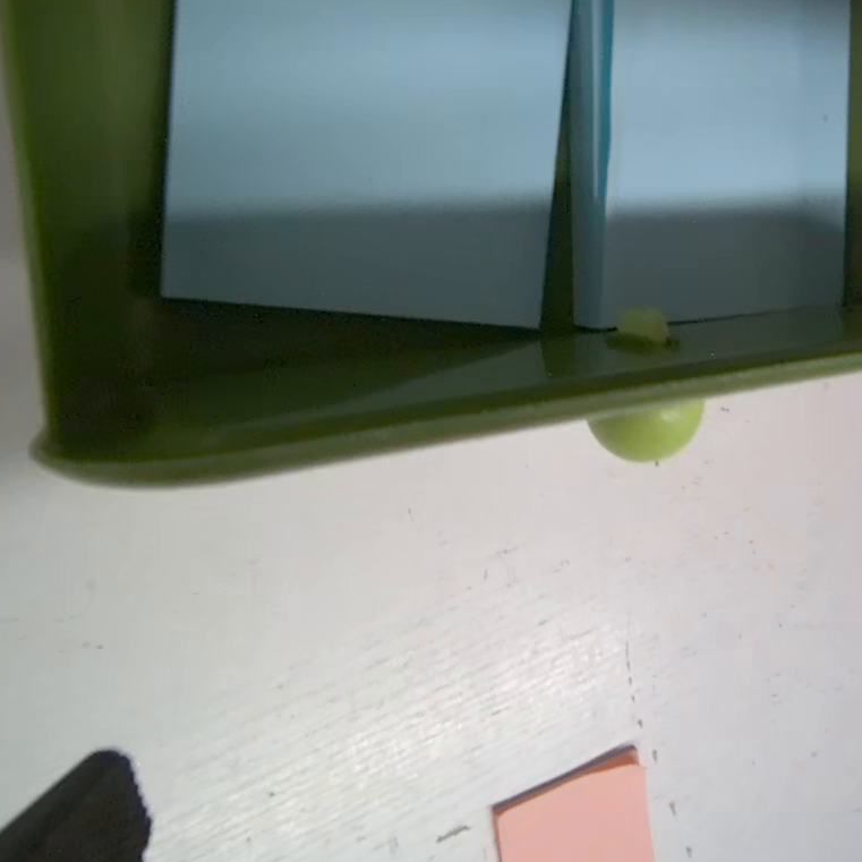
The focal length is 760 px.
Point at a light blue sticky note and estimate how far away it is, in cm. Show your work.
Position in the image: (367, 11)
Edge pixels: (173, 56), (561, 90)
Size in the image = √((561 - 173)² + (90 - 56)²) = 389 px
Real size ≈ 7.7 cm
Distance = focal length · real size / size in the image = 760 · 7.7 / 389 = 15.0 cm
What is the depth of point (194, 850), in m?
0.19
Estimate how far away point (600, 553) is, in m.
0.25
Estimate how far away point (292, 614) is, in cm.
20.5
